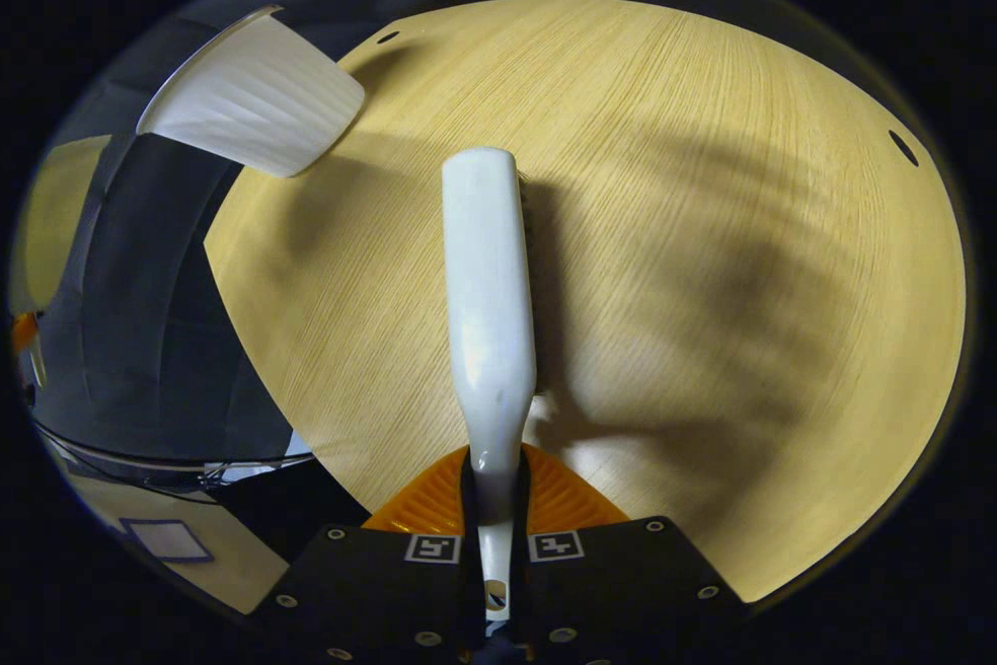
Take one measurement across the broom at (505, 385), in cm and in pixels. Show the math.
Real span ≈ 2.8 cm
Opposite edges: (454, 389), (534, 384)
Span in the image = √((534 - 454)² + (389 - 384)²) = 80 px
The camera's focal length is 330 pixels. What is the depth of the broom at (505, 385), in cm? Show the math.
Distance = focal length · real span / span in the image = 330 · 2.8 / 80 = 11.5 cm
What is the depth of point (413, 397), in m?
0.182
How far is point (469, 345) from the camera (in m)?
0.114
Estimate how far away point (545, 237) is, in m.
0.152
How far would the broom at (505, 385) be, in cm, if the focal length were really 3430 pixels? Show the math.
Distance = focal length · real span / span in the image = 3430 · 2.8 / 80 = 120.0 cm
